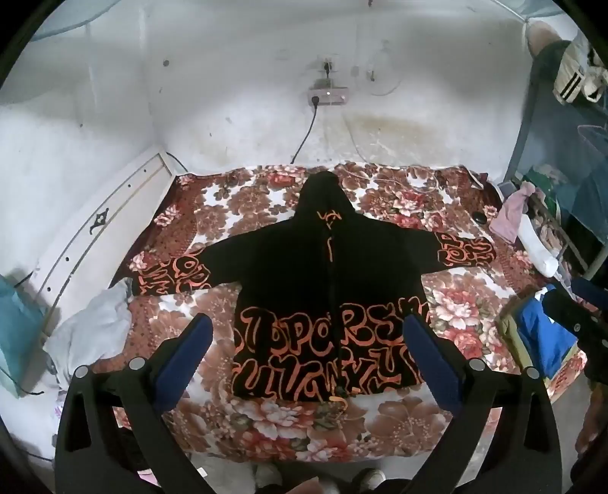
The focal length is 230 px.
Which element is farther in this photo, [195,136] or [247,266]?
[195,136]

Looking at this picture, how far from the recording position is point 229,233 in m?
0.925

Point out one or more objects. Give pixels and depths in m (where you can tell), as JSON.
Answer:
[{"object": "grey-white cloth", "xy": [95, 327]}, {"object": "floral bedspread", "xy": [380, 426], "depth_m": 0.416}, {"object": "black hooded jacket", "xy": [323, 277], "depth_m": 0.760}]

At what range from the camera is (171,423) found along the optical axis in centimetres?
40.0

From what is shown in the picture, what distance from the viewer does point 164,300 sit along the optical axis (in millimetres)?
683

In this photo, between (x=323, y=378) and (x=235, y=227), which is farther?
(x=235, y=227)

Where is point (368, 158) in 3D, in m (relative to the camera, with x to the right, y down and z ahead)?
(0.324, -0.495, 1.159)

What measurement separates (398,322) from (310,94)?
1007 millimetres

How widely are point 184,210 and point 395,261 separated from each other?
971mm

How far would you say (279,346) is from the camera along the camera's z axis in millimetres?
582

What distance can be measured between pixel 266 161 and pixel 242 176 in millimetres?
156

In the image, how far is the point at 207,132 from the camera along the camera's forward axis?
42.24 inches

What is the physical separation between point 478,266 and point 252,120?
1255 millimetres

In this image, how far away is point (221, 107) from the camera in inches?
38.50

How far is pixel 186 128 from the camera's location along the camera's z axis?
1045mm

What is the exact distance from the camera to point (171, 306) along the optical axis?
673 mm

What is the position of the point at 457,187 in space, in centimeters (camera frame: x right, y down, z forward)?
(82.5, -34.7, 106.6)

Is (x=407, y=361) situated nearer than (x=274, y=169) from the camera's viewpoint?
Yes
